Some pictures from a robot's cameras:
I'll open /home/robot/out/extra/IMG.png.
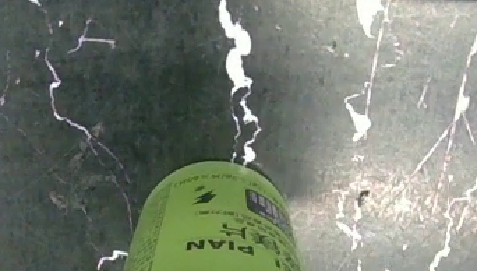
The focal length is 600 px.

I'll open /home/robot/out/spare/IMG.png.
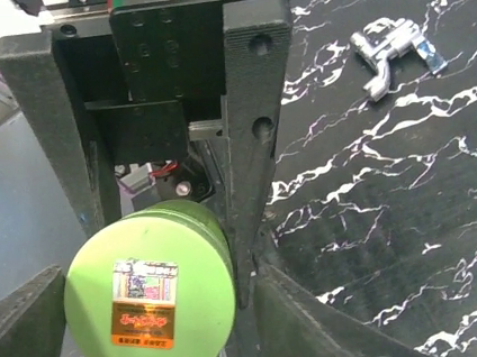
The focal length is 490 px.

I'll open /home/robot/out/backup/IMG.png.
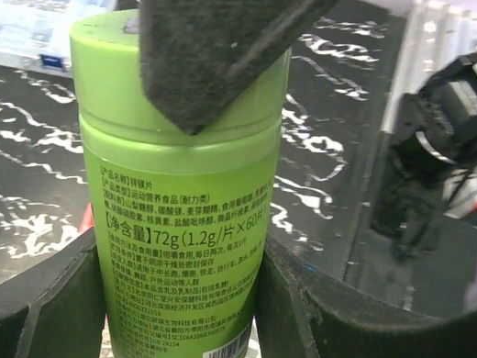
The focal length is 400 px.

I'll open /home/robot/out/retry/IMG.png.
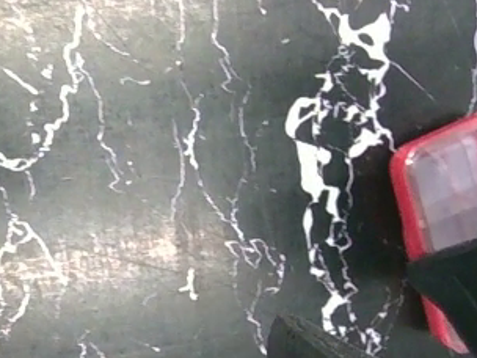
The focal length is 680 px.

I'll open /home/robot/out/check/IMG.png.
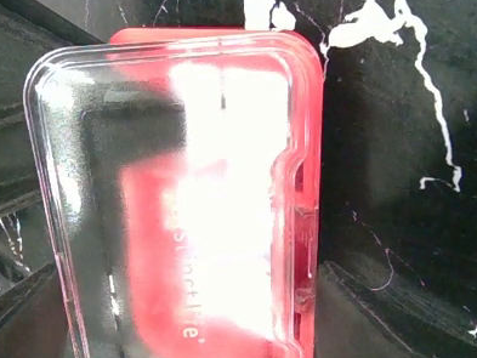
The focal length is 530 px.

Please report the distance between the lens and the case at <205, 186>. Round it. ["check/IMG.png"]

0.12 m

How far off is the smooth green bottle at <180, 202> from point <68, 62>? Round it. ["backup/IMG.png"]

0.42 m

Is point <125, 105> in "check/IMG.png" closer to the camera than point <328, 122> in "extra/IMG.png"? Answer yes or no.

Yes

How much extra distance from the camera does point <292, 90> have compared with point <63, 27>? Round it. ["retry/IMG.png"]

0.05 m

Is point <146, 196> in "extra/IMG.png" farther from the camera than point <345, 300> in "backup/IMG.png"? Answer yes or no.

Yes

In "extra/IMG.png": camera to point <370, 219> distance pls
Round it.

0.20 m

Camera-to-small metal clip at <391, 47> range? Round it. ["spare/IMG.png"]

0.55 m

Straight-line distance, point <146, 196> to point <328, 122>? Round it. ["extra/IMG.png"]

0.06 m

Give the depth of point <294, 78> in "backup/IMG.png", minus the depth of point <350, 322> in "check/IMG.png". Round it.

0.42 m

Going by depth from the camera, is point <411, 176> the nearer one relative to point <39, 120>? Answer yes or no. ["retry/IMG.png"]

No

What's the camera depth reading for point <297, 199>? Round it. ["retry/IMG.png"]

0.36 m

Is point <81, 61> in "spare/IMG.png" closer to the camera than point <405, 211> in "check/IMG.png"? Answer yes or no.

No

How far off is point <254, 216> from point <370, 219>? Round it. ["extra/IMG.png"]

0.06 m

